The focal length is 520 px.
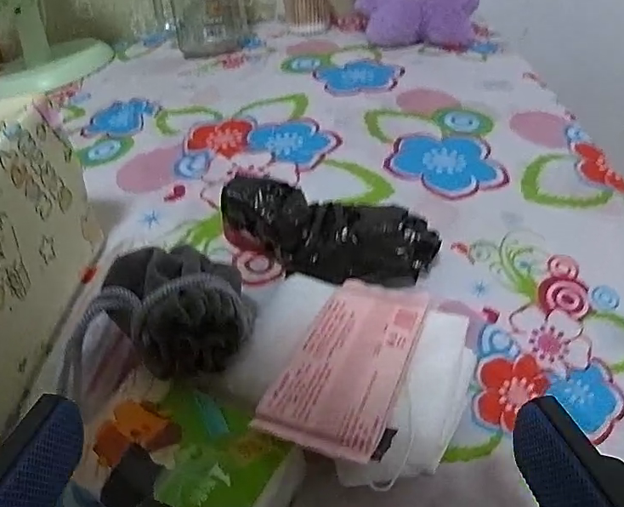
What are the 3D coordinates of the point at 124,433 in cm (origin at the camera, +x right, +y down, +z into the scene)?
(-6.5, 6.3, 16.6)

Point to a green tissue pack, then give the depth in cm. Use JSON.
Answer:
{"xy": [234, 486], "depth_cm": 15.1}

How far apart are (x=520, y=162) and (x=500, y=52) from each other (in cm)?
25.2

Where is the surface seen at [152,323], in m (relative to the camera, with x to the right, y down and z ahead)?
(-0.055, 0.025, 0.176)

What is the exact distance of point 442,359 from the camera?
188 mm

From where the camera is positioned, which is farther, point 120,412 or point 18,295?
point 18,295

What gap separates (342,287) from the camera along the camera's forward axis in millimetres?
226

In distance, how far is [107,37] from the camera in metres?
0.68

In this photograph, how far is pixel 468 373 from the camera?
0.639 feet

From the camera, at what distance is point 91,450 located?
16.1 cm

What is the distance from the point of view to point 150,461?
0.16 metres

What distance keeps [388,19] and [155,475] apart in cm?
50.3

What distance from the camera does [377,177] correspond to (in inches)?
12.88

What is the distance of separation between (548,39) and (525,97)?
32.9cm

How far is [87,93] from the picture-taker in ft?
1.69

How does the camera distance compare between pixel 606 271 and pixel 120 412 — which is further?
pixel 606 271

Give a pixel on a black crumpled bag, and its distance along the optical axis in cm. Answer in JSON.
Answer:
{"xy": [327, 229], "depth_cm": 24.5}

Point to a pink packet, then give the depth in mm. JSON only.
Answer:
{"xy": [353, 367], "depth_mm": 174}

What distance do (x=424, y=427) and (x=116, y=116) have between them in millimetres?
404

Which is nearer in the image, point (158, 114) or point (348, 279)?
point (348, 279)

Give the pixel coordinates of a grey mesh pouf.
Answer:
(191, 316)
